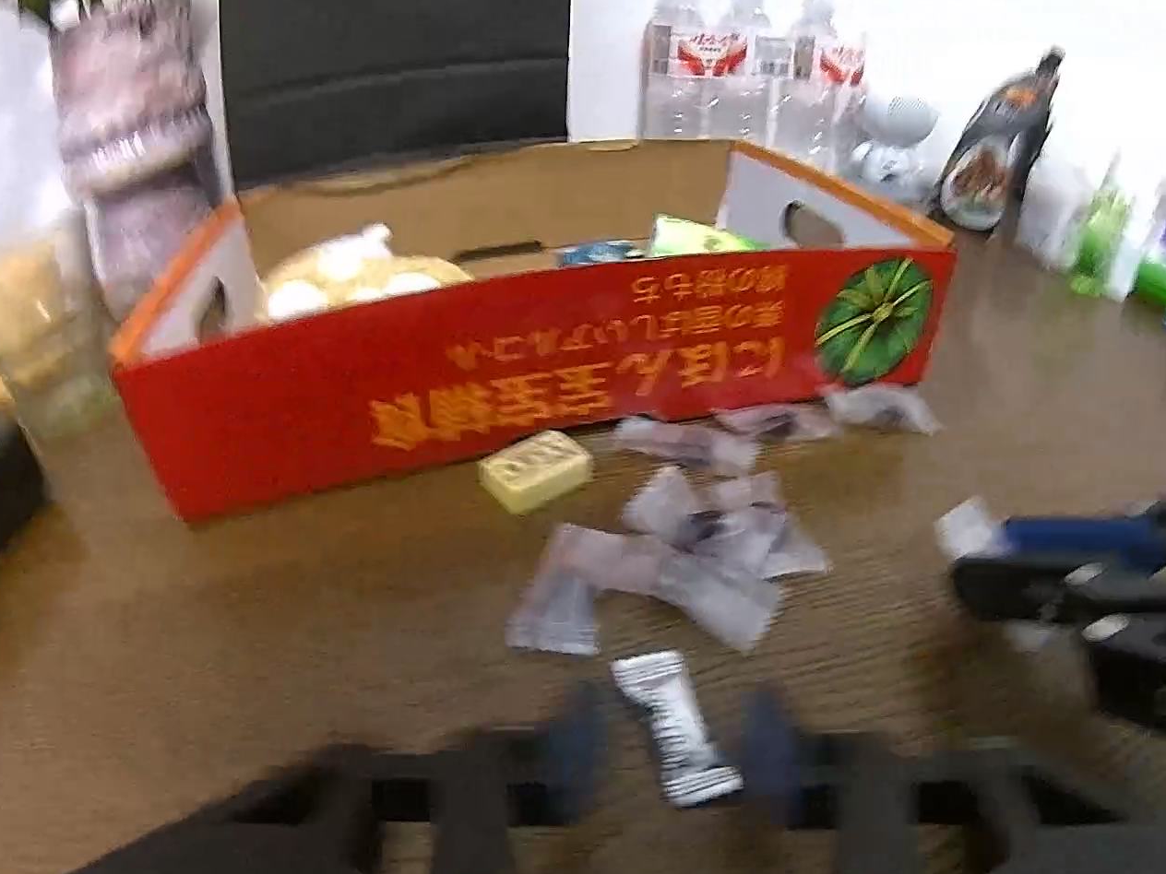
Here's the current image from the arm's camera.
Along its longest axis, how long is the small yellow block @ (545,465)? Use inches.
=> About 1.4 in.
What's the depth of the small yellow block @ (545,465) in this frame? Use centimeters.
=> About 22.7 cm.
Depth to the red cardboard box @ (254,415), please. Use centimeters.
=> About 19.4 cm.
